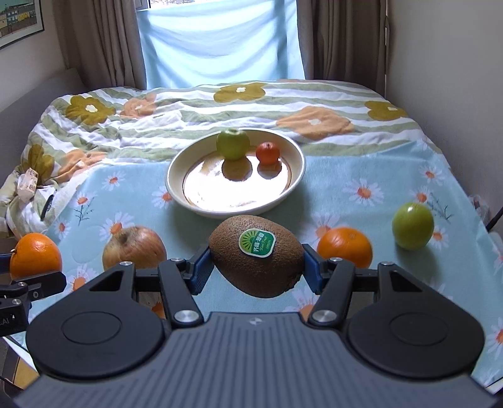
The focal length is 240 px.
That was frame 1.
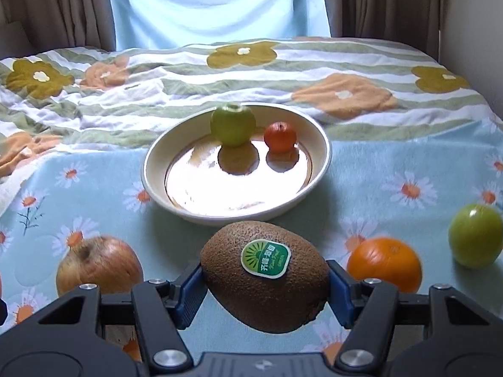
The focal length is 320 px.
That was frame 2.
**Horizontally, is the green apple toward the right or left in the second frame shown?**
Right

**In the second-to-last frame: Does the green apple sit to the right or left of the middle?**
Right

